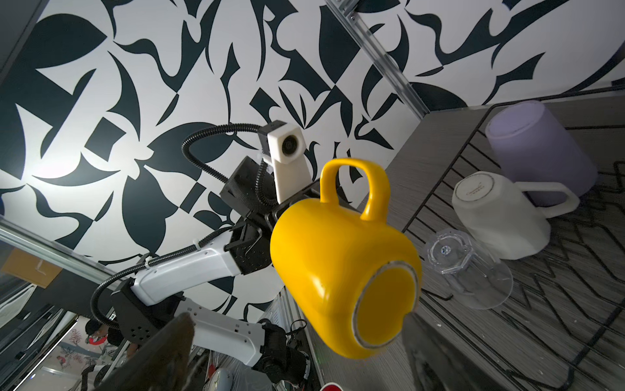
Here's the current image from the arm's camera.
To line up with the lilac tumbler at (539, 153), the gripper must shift right.
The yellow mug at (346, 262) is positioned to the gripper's right.
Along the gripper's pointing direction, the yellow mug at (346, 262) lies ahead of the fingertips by 3.0 centimetres.
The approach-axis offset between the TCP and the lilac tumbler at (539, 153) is 20.4 centimetres.
